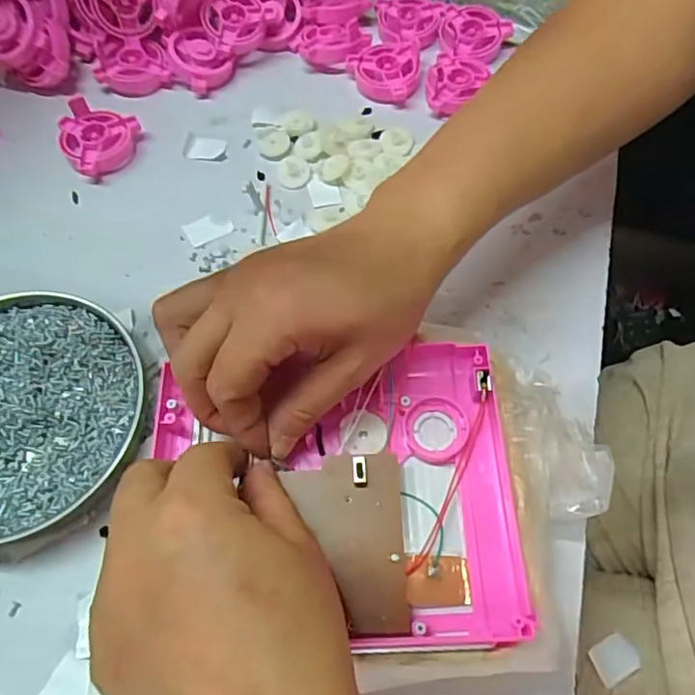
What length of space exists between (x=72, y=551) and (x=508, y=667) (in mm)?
210

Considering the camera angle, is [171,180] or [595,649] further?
[171,180]

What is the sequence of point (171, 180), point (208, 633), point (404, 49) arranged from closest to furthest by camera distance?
1. point (208, 633)
2. point (171, 180)
3. point (404, 49)

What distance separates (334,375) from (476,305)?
0.139 metres

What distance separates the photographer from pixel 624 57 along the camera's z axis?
270 mm

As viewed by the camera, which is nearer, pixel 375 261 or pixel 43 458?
pixel 375 261

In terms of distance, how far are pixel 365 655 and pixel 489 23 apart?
445 millimetres

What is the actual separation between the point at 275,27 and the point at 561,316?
0.313 m

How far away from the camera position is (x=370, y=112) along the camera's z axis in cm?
43.6

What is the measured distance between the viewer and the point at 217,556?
17.8 cm

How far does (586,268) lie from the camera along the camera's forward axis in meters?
0.366

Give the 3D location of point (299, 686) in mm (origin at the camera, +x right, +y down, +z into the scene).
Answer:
(-14, 96, 166)

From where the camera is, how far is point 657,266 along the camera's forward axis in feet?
3.035

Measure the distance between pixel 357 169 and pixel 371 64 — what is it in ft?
0.327

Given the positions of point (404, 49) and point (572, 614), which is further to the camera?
point (404, 49)

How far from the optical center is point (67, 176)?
403 mm

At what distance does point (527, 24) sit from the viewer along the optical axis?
47.1 cm

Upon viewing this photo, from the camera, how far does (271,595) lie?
17.7 cm

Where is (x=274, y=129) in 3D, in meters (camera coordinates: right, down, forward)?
(-0.052, -0.154, 0.416)

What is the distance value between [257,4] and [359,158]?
158 millimetres

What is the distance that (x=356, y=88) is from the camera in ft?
1.475

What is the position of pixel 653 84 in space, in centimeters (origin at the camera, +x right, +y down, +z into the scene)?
(15.3, -13.2, 29.4)

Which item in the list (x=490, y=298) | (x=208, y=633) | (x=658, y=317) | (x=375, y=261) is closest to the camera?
(x=208, y=633)
